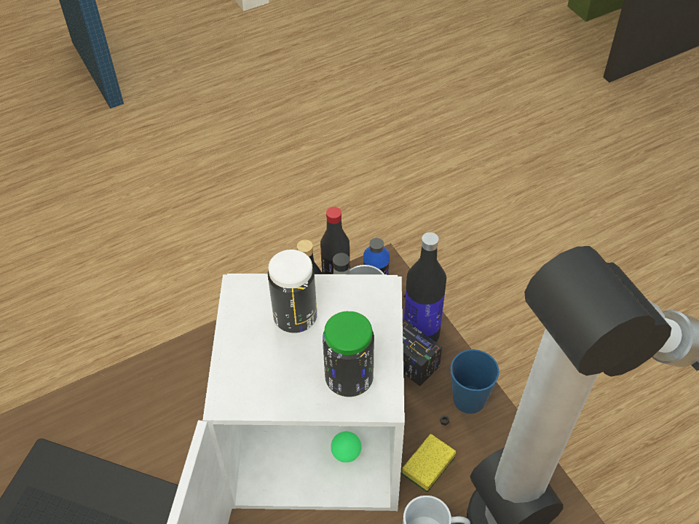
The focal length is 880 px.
Depth to the jar at pixel (293, 291), please. 1.34 metres or so.
Distance of point (355, 236) from the lens? Roughly 2.92 metres.
Give me the range from the camera to the cup at pixel (472, 376). The camera is 1.72 metres from the cup at pixel (472, 376).
Could you check if point (129, 402) is closer to the camera than 2.5 metres? Answer yes or no. yes
Compare the depth of point (549, 396) and point (274, 493); which is closer to the camera? Should be point (549, 396).
The sponge at pixel (429, 463): less than 0.81 metres from camera? Answer yes or no. no
What distance separates point (44, 497) from the camera? About 1.60 metres from the camera.
Is it point (467, 145) or point (60, 472) that's closer to the camera? The nearer one is point (60, 472).
